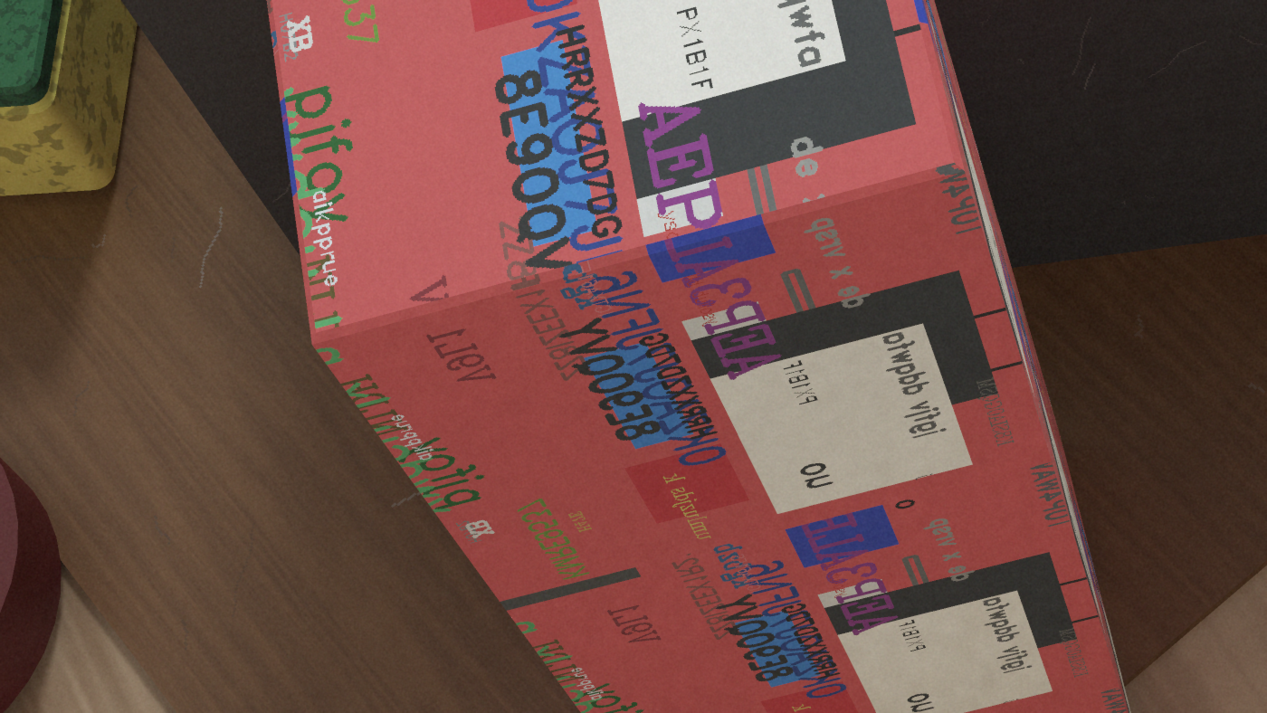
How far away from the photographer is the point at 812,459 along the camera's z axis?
38.1cm

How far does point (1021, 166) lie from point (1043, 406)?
0.289 ft

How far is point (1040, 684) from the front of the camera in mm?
455

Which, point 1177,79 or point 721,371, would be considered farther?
point 1177,79

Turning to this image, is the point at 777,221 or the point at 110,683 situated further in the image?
the point at 110,683

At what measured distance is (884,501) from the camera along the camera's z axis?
1.293 feet

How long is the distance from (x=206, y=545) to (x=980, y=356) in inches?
9.17

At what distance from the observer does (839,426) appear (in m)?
0.38

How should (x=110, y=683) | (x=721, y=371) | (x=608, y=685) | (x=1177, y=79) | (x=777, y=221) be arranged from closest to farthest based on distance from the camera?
(x=777, y=221) < (x=721, y=371) < (x=608, y=685) < (x=1177, y=79) < (x=110, y=683)

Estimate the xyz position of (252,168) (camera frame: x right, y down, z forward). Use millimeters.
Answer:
(-61, -30, 517)

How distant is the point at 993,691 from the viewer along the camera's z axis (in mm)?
454

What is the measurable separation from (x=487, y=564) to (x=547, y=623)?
0.83 inches

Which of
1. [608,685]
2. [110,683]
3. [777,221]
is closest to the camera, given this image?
[777,221]

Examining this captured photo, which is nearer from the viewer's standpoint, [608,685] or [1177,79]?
[608,685]

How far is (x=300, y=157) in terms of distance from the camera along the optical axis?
348mm

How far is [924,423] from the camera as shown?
1.239ft

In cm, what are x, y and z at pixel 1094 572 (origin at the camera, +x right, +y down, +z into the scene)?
(7.3, 3.4, 51.7)

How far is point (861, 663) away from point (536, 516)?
73 mm

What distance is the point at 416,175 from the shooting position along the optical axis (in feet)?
1.13

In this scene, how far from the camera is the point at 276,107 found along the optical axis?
1.642 ft

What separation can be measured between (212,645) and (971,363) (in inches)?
8.89

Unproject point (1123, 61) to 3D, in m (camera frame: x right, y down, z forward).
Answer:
(0.075, -0.045, 0.494)

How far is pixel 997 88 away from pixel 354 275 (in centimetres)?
18.5
